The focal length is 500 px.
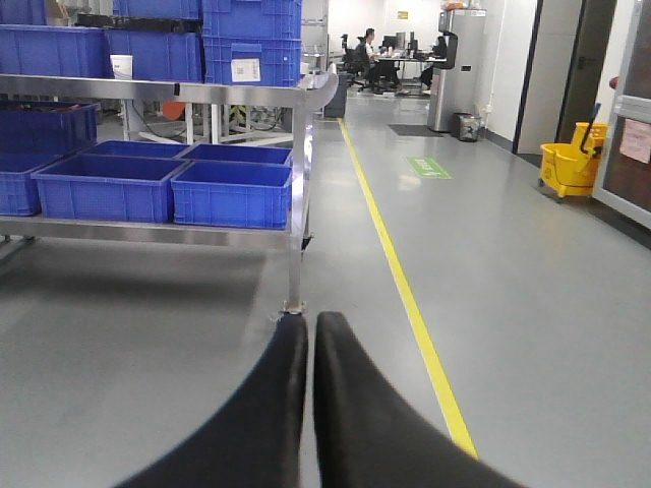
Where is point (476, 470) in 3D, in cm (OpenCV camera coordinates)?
(2.0, 3.1, 6.3)

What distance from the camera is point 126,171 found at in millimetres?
2027

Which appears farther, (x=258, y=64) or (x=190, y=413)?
(x=258, y=64)

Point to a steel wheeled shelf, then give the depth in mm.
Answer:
(203, 92), 1543 mm

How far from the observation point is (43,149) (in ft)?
6.641

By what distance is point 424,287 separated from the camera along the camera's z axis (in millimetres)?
2246

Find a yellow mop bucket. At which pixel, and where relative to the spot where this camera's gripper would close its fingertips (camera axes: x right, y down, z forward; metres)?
(570, 169), offset (1.717, -0.384, 3.305)

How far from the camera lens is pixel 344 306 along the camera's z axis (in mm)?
2039

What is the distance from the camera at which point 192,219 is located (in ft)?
5.821

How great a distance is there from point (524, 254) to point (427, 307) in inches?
33.96

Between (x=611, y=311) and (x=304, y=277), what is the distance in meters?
1.298

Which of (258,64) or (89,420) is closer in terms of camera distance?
(89,420)

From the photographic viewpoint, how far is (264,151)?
7.027ft

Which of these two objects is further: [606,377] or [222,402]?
[606,377]

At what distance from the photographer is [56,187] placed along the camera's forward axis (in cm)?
174.4

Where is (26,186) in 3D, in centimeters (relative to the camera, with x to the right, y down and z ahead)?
(-99.0, -12.1, 174.5)

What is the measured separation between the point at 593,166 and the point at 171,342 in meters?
2.915

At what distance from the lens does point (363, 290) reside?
2.183 metres

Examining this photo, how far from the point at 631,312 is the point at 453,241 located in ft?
2.937
